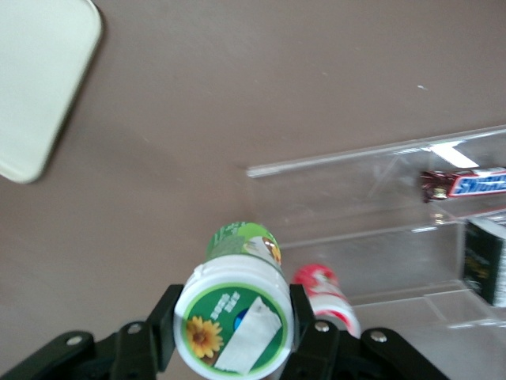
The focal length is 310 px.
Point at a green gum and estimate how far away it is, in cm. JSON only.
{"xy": [236, 316], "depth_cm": 13.0}
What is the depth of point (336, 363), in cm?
8.9
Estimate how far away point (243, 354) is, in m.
0.132
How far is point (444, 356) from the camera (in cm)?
34.9
